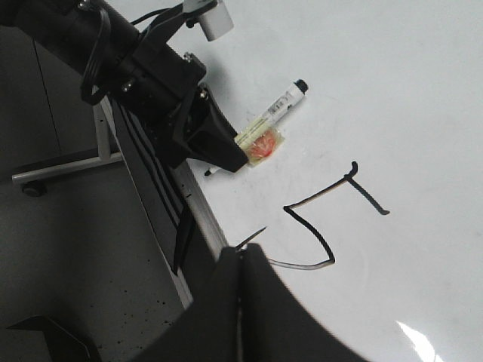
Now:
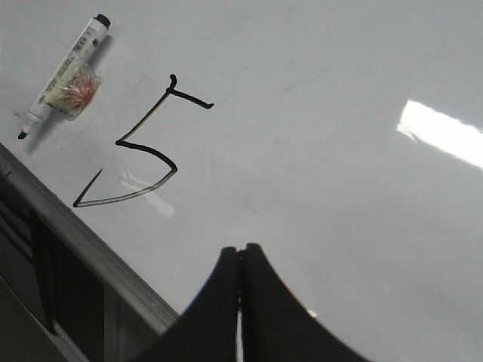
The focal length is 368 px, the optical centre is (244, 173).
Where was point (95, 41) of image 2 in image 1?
[290, 105]
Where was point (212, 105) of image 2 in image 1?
[387, 212]
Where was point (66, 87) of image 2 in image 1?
[253, 143]
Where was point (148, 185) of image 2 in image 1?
[304, 263]
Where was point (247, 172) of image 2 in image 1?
[405, 299]
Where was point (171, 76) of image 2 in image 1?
[353, 163]
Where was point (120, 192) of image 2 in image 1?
[277, 257]
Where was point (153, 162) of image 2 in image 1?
[313, 243]
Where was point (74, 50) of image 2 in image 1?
[269, 112]
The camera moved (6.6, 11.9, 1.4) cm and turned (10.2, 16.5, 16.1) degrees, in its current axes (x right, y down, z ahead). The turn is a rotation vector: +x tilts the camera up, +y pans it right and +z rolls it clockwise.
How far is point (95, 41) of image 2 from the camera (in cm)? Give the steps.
In image 1: (290, 105)
Lens distortion: small
Without the rotation = (290, 105) rotated by (-10.2, -16.5, -16.1) degrees = (173, 175)
Parallax in y = 175 - 41 = 134 px
Pixels from centre = 175 - 173 = 2 px
Depth = (focal length · move down - pixels from centre · move ahead) / parallax = (368 · 11.9 - 2 · 1.4) / 134 = (4379.2 - 2.8) / 134 = 4376.4 / 134 = 32.7 cm
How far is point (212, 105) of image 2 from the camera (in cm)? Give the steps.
In image 1: (387, 212)
Lens distortion: small
Without the rotation = (387, 212) rotated by (-10.2, -16.5, -16.1) degrees = (291, 249)
Parallax in y = 249 - 105 = 144 px
Pixels from centre = 249 - 173 = 76 px
Depth = (focal length · move down - pixels from centre · move ahead) / parallax = (368 · 11.9 - 76 · 1.4) / 144 = (4379.2 - 106.4) / 144 = 4272.8 / 144 = 29.7 cm
